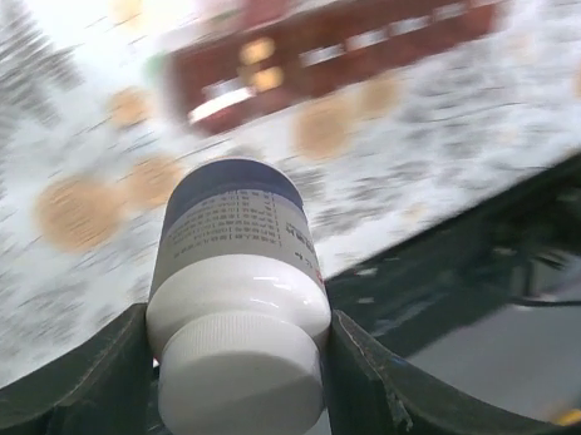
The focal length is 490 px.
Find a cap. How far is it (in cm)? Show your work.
Location: (241, 390)
Edge pixels: (159, 382), (320, 382)
Span in the image = 320 - 159 = 161 px
Actual span ≈ 3.6 cm
Distance = focal length · actual span / span in the image = 490 · 3.6 / 161 = 11.0 cm
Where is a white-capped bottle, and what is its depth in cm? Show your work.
Location: (237, 309)
Edge pixels: (148, 305), (329, 305)
Span in the image = 329 - 148 = 181 px
Actual span ≈ 4.6 cm
Distance = focal length · actual span / span in the image = 490 · 4.6 / 181 = 12.5 cm
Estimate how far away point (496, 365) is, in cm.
54.2
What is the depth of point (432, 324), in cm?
43.7
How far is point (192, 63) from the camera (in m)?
0.222
